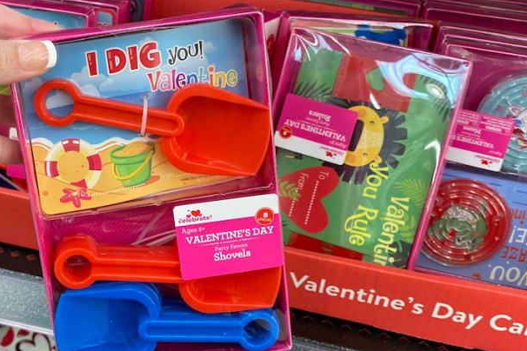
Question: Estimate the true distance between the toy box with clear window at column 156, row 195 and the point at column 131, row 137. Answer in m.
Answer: 0.032

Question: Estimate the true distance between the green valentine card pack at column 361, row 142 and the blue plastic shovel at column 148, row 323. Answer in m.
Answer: 0.171

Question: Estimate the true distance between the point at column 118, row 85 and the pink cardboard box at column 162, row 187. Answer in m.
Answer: 0.056

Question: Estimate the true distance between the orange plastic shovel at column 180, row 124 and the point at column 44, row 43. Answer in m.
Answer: 0.078

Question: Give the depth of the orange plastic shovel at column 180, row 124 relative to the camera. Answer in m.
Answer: 0.411

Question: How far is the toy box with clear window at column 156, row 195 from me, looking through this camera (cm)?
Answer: 42.2

